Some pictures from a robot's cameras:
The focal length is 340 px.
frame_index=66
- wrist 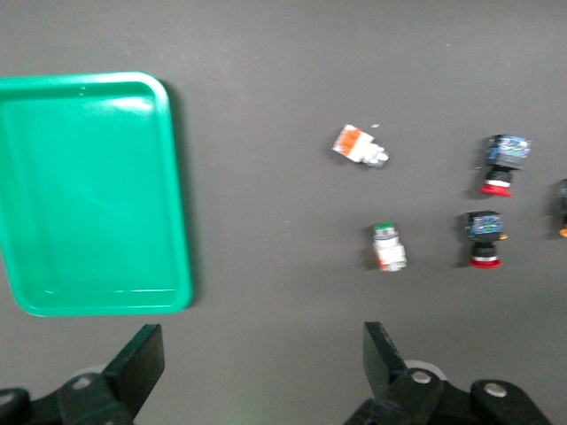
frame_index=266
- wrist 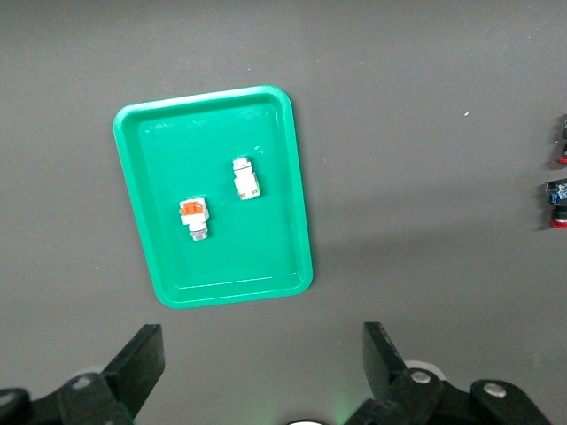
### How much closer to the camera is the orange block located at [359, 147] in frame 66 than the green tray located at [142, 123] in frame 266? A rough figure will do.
9 cm

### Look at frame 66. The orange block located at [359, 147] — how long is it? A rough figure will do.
About 7 cm

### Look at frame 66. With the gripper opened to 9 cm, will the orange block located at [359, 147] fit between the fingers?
Yes

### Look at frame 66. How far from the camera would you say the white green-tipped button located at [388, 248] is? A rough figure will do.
About 46 cm

